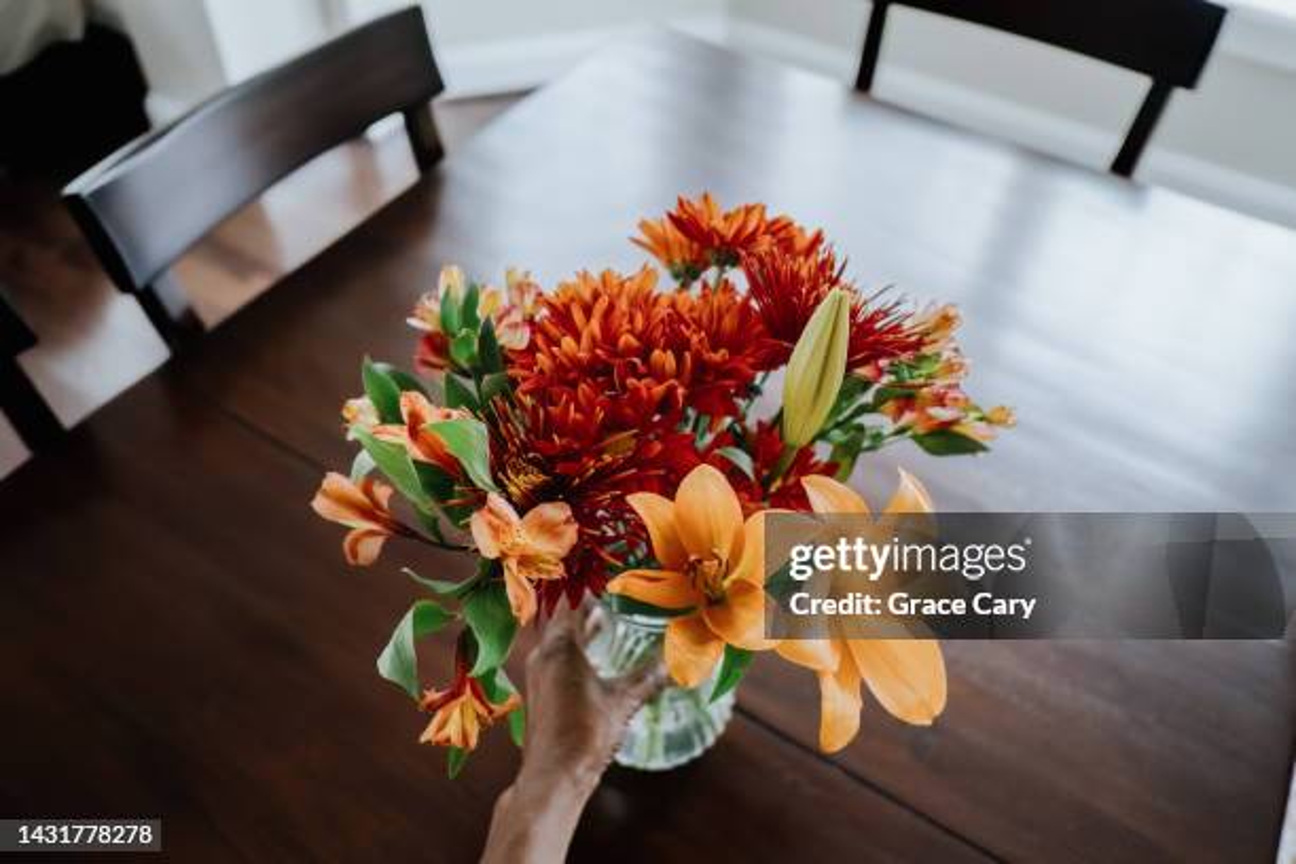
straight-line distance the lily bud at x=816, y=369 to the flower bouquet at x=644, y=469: 4 inches
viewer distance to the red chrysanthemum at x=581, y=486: 25 inches
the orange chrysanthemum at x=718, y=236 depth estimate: 30 inches
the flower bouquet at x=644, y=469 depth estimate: 25 inches
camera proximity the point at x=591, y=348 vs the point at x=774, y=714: The point at x=591, y=348
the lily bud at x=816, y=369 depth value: 25 inches
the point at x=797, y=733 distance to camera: 37 inches
